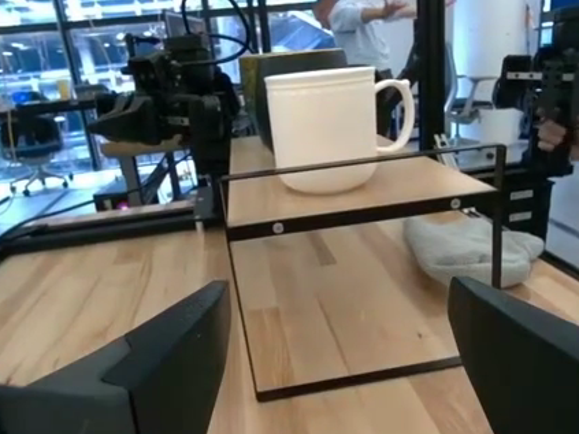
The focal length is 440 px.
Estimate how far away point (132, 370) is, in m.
0.063
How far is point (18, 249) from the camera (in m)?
0.721
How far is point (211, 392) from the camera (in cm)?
9.1
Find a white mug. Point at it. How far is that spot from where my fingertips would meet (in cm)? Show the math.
Where the fingertips would meet: pixel (337, 298), depth ~ 11.0 cm
White mug: pixel (320, 100), depth ~ 33.1 cm
Forward = object depth - fingertip depth = 33.1 - 11.0 = 22.1 cm
Right of the fingertips ~ 0.9 cm
Down from the fingertips ~ -10.9 cm
Straight-line distance = sqrt(forward**2 + right**2 + down**2) = sqrt(22.1**2 + 0.9**2 + (-10.9)**2) = 24.7 cm
